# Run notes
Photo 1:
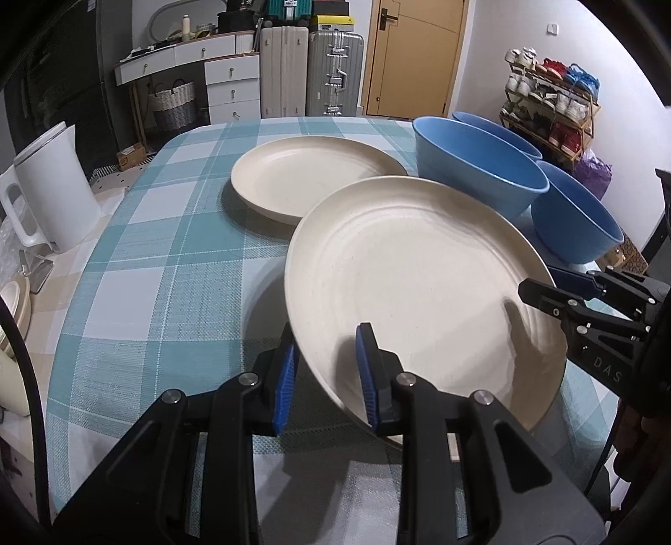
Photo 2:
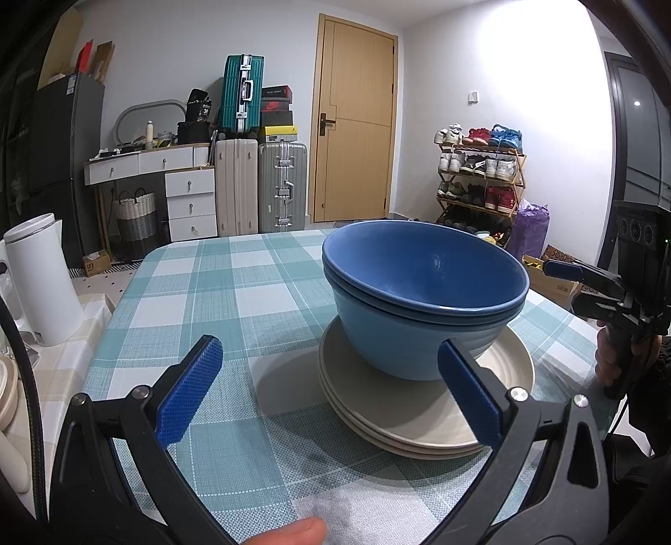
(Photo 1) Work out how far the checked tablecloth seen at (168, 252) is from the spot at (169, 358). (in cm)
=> 12.4
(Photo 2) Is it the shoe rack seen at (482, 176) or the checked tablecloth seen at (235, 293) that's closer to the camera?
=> checked tablecloth
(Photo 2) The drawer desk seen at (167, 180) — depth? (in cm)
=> 168.1
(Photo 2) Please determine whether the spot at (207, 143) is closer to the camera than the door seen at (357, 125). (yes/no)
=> yes
